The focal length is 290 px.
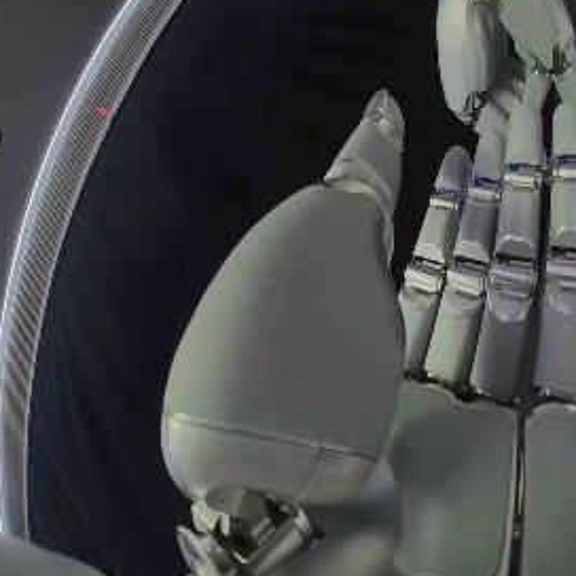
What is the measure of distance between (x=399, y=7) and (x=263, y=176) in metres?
0.571

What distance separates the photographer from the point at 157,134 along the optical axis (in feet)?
3.114

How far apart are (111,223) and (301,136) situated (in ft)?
2.493

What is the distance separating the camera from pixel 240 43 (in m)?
0.857

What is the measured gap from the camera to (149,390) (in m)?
0.821

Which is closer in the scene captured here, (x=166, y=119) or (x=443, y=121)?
(x=443, y=121)

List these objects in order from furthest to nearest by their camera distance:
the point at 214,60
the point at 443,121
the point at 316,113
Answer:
the point at 214,60 > the point at 316,113 > the point at 443,121

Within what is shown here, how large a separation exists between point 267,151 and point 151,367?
0.600 metres

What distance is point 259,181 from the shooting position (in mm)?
746

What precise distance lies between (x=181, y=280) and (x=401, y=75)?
2.466 ft

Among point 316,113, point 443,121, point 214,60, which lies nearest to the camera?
point 443,121

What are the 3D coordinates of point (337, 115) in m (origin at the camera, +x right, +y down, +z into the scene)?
(0.117, -0.352, 0.672)

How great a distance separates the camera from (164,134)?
3.068 ft

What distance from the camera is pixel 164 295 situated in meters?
0.835

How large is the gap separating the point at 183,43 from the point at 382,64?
0.856 meters

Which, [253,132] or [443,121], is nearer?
[443,121]

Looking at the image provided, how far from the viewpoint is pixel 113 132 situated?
108.2 cm

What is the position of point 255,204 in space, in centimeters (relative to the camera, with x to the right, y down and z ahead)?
(-8.8, -17.0, 74.3)

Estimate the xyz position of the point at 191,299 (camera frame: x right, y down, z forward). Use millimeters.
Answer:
(-264, 32, 791)

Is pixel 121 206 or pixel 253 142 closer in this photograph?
pixel 253 142

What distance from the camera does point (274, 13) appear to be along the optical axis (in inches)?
32.06

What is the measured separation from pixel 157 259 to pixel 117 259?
0.210 m

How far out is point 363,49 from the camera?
660 millimetres
